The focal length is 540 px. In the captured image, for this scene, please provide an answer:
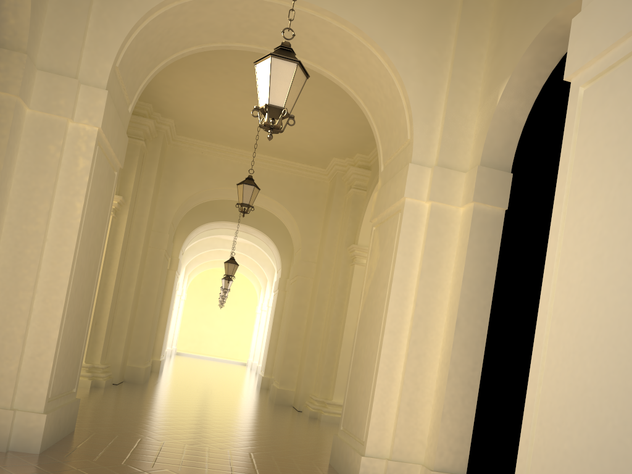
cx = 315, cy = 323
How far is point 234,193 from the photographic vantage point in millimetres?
15294

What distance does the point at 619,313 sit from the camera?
2754mm

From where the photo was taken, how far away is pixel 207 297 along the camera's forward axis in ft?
133

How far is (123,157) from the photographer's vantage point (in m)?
7.28

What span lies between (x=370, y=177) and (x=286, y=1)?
6982mm

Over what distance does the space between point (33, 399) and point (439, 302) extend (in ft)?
15.4

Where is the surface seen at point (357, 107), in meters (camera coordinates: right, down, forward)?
(0.83, -4.39, 10.98)

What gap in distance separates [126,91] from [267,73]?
3.06m

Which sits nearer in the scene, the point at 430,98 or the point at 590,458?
the point at 590,458

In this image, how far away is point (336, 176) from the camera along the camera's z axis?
1425cm

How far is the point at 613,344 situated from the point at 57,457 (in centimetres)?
531

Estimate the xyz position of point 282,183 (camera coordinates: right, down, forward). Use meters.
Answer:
(-0.93, -3.85, 14.92)

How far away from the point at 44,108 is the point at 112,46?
1.04 m

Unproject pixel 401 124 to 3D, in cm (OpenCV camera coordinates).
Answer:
(111, -257, 699)

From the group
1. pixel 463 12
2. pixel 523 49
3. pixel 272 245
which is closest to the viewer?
pixel 523 49

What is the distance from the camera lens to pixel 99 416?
8.48 metres

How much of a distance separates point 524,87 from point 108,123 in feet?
15.5

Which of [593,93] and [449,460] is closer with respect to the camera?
[593,93]

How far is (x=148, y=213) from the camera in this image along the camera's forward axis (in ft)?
43.5

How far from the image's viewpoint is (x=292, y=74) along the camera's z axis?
4.60m

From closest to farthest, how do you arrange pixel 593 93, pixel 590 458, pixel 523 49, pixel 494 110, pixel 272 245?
pixel 590 458 < pixel 593 93 < pixel 523 49 < pixel 494 110 < pixel 272 245

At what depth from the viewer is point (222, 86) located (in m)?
11.1

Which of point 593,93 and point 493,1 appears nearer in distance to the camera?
point 593,93
